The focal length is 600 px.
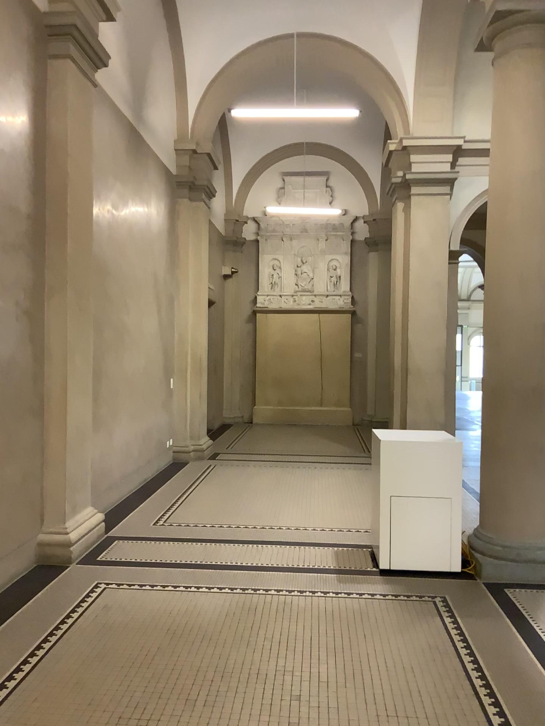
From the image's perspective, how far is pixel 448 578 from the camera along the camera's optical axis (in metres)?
4.43

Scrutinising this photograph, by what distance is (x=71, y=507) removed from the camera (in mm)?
4828

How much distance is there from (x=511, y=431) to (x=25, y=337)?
11.9ft

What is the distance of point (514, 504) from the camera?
4.47 m

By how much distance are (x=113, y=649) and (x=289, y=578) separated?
1.43 meters

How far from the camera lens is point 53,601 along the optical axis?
388cm

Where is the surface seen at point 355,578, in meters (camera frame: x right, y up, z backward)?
(0.60, -1.61, -4.36)

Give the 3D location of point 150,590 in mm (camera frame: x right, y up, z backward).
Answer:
(-819, -1593, -4098)

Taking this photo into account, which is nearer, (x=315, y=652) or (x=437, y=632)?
(x=315, y=652)

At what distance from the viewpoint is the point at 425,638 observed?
3453 mm

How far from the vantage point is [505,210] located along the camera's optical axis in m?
4.52

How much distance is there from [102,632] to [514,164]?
14.0 ft

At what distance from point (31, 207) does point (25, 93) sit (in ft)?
2.65

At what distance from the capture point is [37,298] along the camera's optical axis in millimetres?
4539

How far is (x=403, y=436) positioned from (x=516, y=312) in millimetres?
1245

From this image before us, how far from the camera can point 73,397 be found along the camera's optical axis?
4.81 meters

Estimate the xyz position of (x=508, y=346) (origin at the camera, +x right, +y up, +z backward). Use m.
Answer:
(1.77, 0.07, -4.51)

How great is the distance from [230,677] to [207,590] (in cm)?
111

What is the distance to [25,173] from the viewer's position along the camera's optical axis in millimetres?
4383
